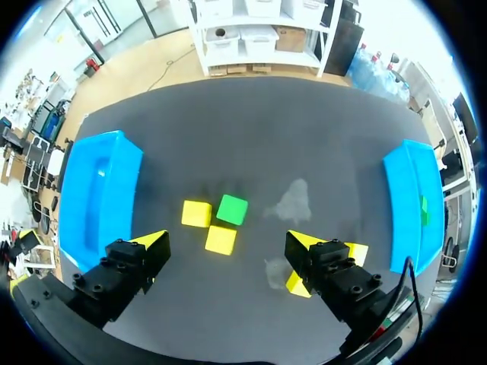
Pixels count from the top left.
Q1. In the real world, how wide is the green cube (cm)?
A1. Approximately 3 cm

